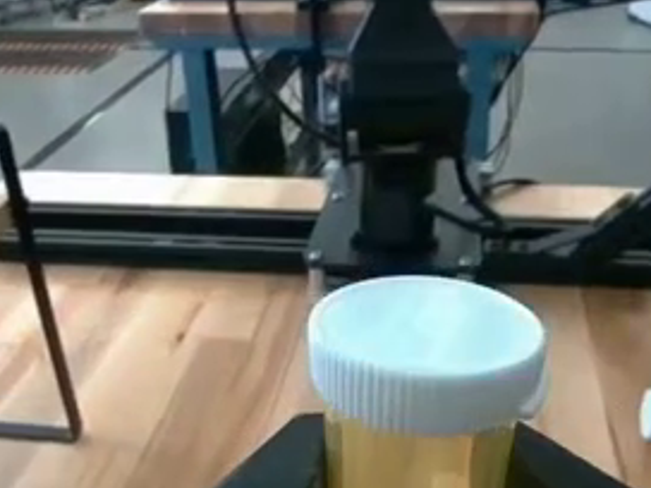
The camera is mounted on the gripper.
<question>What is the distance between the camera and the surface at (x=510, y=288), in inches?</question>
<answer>The surface at (x=510, y=288) sits about 21.7 inches away.</answer>
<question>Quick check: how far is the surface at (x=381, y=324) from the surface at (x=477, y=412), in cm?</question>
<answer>Just about 1.6 centimetres.</answer>
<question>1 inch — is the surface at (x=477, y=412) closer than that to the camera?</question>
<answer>no</answer>
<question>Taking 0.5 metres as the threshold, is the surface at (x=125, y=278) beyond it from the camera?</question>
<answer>yes</answer>
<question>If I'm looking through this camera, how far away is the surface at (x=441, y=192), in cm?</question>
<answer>I'd estimate 59.5 centimetres.</answer>
